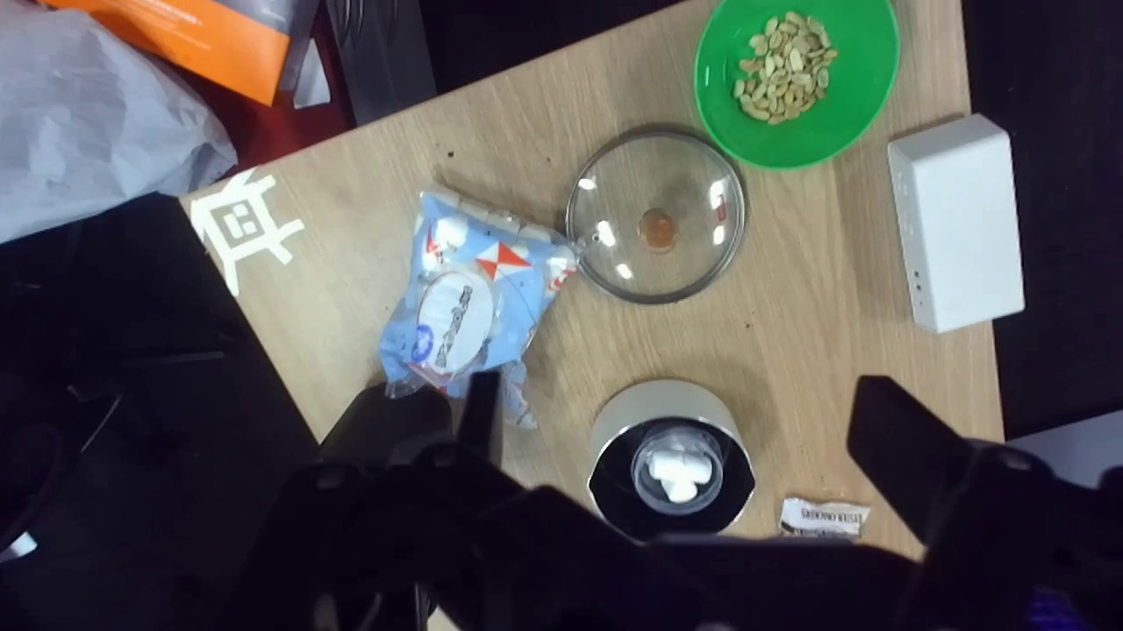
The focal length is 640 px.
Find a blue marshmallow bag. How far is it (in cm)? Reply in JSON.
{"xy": [493, 264], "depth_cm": 59.7}
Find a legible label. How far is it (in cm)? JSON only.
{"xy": [832, 520], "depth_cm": 76.6}
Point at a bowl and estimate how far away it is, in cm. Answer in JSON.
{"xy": [804, 141], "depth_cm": 54.7}
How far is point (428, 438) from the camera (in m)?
0.604
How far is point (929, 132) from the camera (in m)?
0.571
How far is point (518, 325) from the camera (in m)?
0.626
